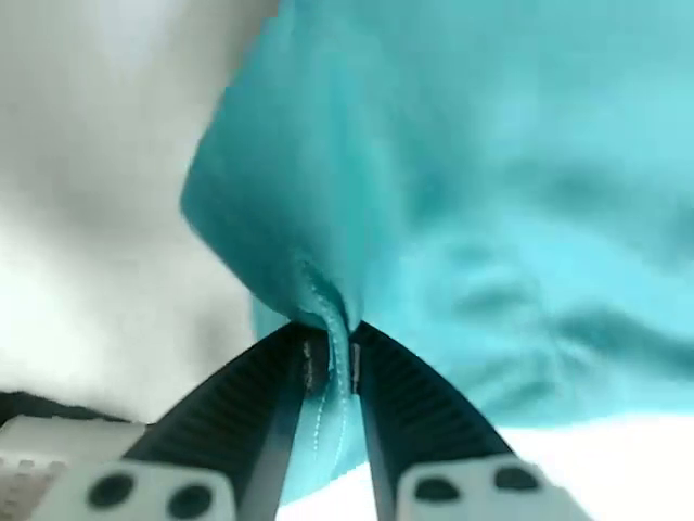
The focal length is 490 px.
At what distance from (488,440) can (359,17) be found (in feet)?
0.30

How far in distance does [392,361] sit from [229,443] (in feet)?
0.14

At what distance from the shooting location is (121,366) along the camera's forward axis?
0.16 m

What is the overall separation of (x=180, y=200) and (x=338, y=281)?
0.05 meters

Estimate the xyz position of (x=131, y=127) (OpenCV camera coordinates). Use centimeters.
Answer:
(-5.8, -3.4, 12.6)

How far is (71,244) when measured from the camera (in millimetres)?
144

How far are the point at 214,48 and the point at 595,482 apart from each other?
191 mm

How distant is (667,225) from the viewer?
12.9cm

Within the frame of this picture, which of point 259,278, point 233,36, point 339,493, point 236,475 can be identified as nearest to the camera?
point 236,475

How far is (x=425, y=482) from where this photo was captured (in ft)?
0.25

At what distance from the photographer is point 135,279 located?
14.8cm

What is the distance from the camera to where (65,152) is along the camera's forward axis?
0.428 feet

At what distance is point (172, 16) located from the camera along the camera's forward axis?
0.11m

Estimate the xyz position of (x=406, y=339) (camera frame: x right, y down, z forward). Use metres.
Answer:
(0.014, 0.024, 0.149)

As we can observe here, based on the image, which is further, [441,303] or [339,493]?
[339,493]

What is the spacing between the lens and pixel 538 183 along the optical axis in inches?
4.99

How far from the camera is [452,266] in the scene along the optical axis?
140 millimetres

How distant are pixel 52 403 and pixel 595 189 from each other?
187 millimetres

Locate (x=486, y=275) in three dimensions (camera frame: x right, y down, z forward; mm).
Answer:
(37, 4, 141)

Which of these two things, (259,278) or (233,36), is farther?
(259,278)

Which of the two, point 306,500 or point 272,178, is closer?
point 272,178

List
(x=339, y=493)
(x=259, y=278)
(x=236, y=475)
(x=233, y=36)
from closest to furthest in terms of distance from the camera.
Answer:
1. (x=236, y=475)
2. (x=233, y=36)
3. (x=259, y=278)
4. (x=339, y=493)
